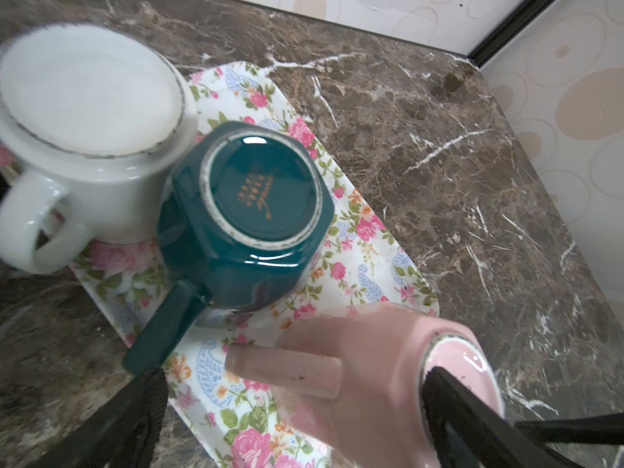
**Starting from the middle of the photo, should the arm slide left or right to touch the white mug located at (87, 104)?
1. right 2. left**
2. left

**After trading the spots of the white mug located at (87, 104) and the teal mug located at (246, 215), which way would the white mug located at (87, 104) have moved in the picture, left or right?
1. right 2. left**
1. right

